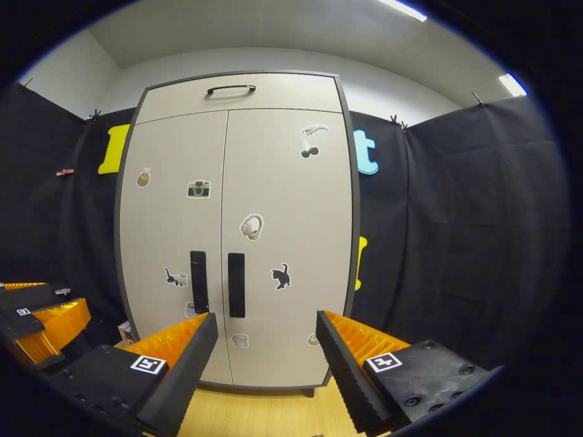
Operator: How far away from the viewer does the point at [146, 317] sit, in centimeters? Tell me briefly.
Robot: The distance from the camera to the point at [146, 317] is 30.1 centimeters.
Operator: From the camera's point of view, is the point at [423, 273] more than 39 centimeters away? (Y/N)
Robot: Y
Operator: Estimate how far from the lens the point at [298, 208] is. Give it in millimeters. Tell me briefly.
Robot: The point at [298, 208] appears at a camera distance of 348 millimeters.
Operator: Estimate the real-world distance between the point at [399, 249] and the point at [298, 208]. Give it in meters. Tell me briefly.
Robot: The 3D distance between the point at [399, 249] and the point at [298, 208] comes to 0.693 meters.
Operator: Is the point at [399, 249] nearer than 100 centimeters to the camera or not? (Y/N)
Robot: Y
